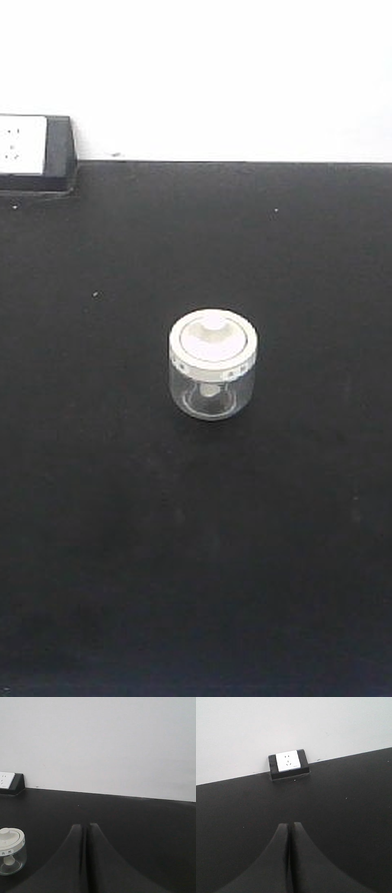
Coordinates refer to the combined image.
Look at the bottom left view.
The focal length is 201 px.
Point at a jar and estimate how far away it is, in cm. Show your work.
Position in the image: (6, 850)
Opposite edges: (3, 827), (10, 874)
Span in the image = √((10 - 3)² + (874 - 827)²) = 48 px
Real span ≈ 10.6 cm
Distance from the camera = focal length · real span / span in the image = 201 · 10.6 / 48 = 44.4 cm
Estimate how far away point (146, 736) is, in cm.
75.6
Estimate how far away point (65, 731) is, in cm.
79.8
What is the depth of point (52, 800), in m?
0.81
